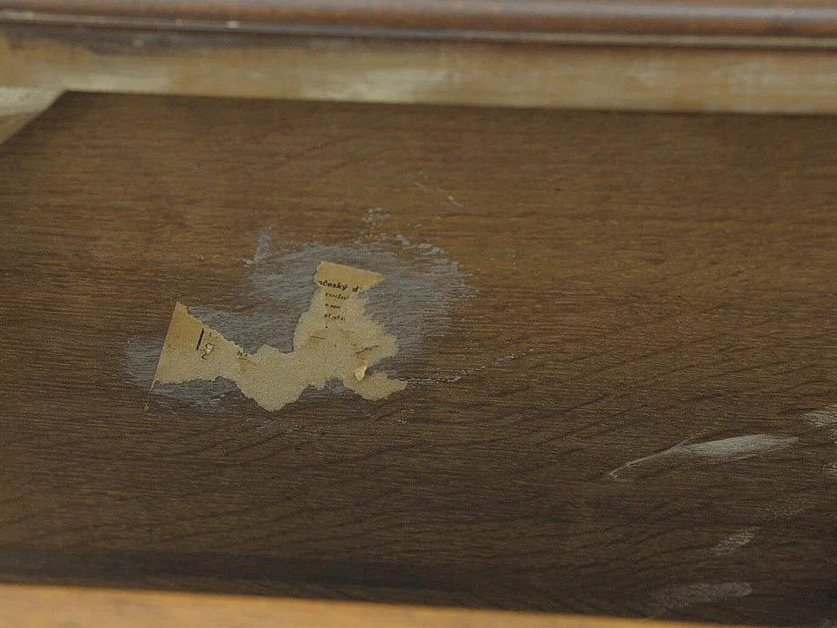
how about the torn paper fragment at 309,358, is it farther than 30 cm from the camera yes
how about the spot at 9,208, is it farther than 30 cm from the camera yes
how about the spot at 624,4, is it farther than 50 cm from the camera no
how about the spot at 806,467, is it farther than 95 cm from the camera no
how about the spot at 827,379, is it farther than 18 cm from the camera yes
